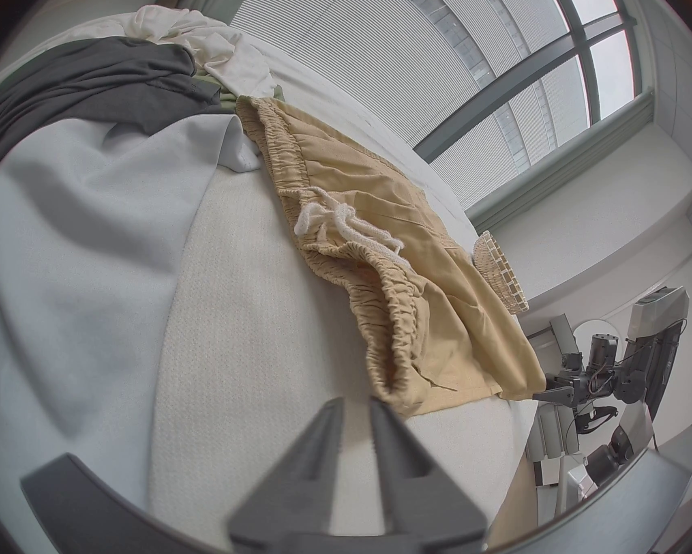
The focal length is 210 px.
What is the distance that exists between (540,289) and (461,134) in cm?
142.8

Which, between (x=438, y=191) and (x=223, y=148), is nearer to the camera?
(x=223, y=148)

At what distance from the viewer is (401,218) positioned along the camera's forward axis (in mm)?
193

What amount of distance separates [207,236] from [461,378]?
283mm

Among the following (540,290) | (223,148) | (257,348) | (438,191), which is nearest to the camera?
(257,348)

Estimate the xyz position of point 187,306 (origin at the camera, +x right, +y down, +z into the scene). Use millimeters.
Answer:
(-79, 14, 89)

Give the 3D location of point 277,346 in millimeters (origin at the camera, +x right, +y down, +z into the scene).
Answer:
(-38, 38, 109)

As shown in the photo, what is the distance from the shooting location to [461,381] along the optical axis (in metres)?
0.21

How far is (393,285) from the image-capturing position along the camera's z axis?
10.6 cm

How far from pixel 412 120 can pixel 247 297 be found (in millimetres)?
1481

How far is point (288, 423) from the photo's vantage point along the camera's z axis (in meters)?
0.09

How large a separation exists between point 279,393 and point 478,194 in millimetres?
1992

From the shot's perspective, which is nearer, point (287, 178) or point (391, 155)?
point (287, 178)

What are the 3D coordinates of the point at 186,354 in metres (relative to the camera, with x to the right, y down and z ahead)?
(-0.073, 0.034, 0.078)

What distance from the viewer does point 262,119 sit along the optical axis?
0.518 ft

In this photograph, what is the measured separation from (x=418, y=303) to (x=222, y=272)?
11.3cm

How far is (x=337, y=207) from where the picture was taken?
0.15 m

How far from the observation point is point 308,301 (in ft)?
0.46

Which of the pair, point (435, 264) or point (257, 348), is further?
point (435, 264)

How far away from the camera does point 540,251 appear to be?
1407mm

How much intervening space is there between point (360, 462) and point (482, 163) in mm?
1829

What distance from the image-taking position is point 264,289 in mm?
122

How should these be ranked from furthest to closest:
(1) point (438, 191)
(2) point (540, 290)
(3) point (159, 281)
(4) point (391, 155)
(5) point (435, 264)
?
1. (2) point (540, 290)
2. (1) point (438, 191)
3. (4) point (391, 155)
4. (5) point (435, 264)
5. (3) point (159, 281)
